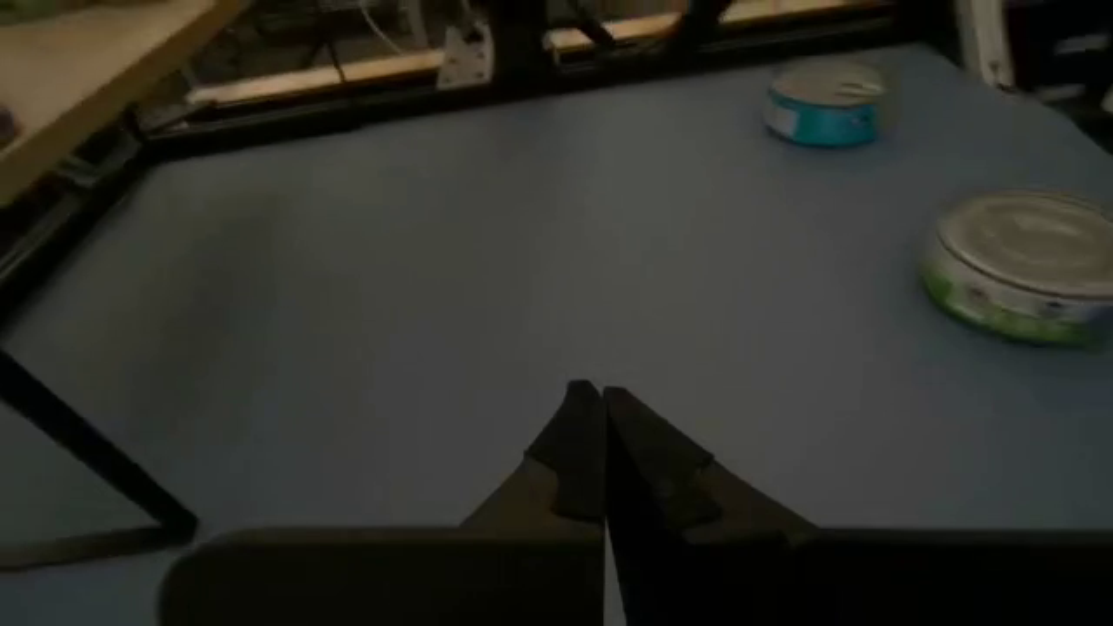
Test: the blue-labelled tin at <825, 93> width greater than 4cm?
Yes
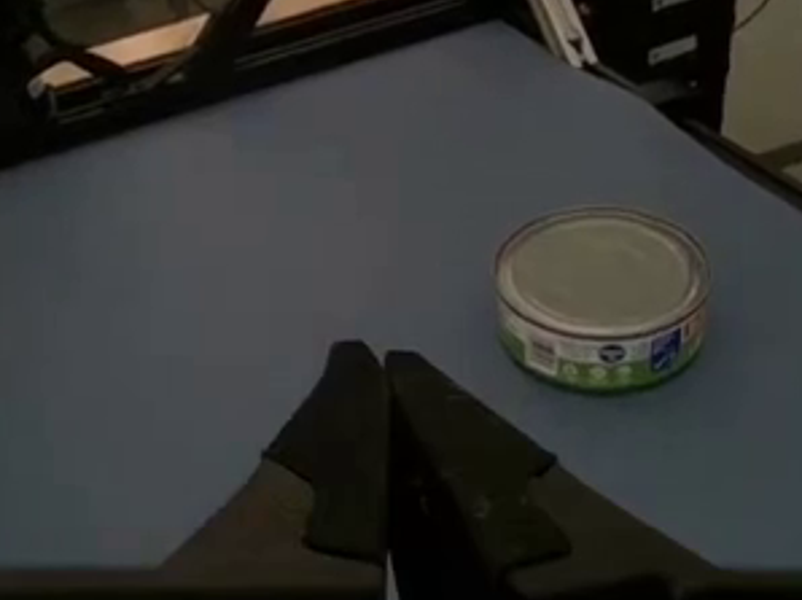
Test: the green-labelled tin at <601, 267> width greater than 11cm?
No
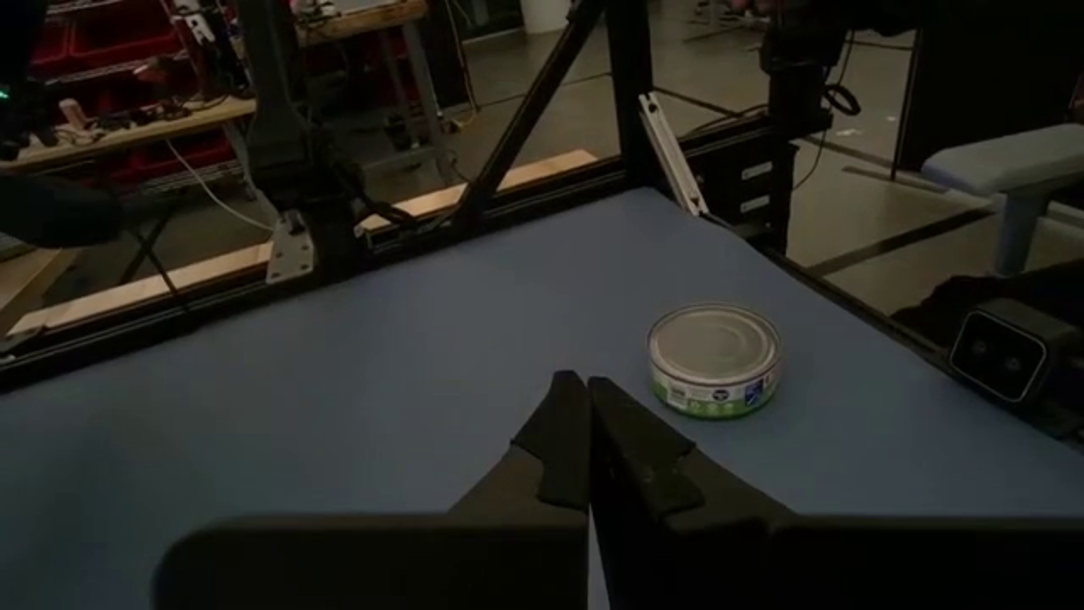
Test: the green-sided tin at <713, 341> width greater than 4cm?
Yes
